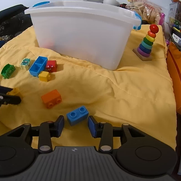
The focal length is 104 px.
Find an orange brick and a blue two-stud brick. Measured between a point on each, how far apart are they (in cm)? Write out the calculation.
Orange brick: at (51, 98), depth ≈ 16.8 cm
Blue two-stud brick: at (77, 115), depth ≈ 15.1 cm
Difference across the image ≈ 4.9 cm
Depth difference = 16.8 - 15.1 = 1.7 cm
Straight-line distance = √(difference across the image² + depth difference²) = √(4.9² + 1.7²) = 5.2 cm
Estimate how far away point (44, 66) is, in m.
0.213
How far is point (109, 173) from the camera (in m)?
0.037
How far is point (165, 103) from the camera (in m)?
0.178
